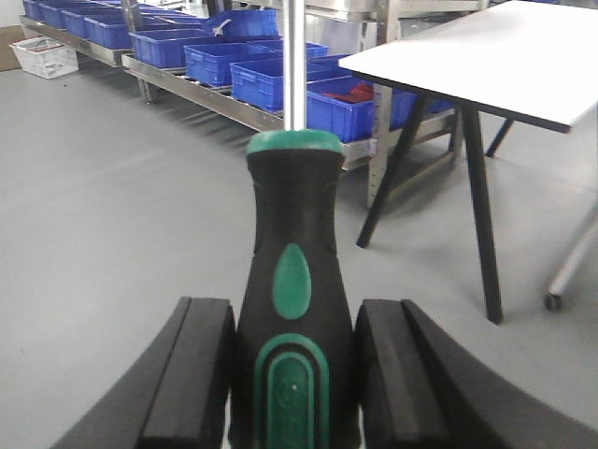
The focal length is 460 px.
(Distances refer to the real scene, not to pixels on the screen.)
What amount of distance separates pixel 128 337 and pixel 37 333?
0.303 m

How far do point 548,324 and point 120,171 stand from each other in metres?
2.043

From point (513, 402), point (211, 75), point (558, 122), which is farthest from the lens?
point (211, 75)

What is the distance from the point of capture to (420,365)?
0.295ft

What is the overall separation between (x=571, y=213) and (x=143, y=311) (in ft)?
5.764

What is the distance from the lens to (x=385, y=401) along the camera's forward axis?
0.269ft

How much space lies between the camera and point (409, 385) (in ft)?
0.277

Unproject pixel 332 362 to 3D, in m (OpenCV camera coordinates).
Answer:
(0.007, 0.033, 0.098)

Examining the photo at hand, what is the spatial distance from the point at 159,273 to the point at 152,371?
1735 millimetres

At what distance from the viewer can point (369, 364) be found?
96 millimetres

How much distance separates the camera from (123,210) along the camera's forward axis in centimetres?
210.3

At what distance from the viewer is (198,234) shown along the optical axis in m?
1.928

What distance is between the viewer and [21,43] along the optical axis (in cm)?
388.5

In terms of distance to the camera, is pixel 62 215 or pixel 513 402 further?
pixel 62 215

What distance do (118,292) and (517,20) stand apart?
1812mm

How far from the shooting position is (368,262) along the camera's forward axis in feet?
5.734

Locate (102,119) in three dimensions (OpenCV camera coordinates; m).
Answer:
(-1.276, -0.583, 3.020)

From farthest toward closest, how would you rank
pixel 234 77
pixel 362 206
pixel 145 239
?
pixel 234 77 → pixel 362 206 → pixel 145 239

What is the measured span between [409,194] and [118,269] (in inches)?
50.82

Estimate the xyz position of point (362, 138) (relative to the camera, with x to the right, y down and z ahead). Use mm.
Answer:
(249, -275, 1813)

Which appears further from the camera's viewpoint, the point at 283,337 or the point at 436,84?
the point at 436,84

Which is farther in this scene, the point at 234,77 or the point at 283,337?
the point at 234,77

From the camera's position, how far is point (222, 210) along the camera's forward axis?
2.075m
